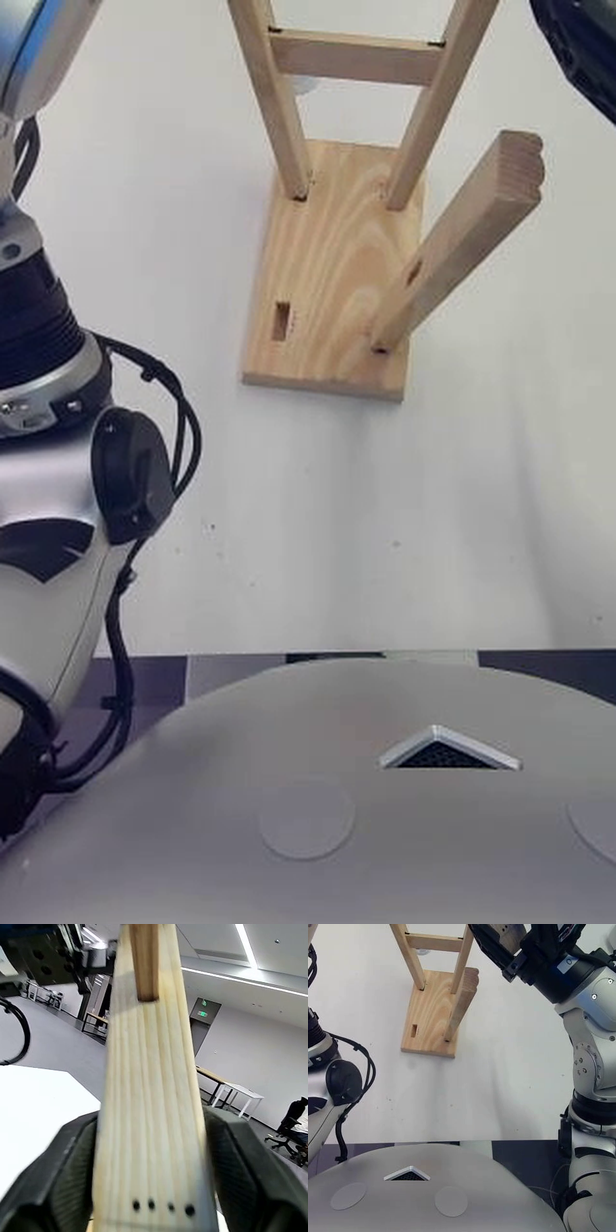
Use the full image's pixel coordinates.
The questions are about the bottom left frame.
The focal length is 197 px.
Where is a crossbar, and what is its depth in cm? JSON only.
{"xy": [144, 957], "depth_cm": 8.2}
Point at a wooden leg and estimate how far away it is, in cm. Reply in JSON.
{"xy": [148, 1082], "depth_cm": 8.4}
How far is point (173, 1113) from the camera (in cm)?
7.9
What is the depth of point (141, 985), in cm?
9.3
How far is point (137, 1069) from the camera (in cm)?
8.7
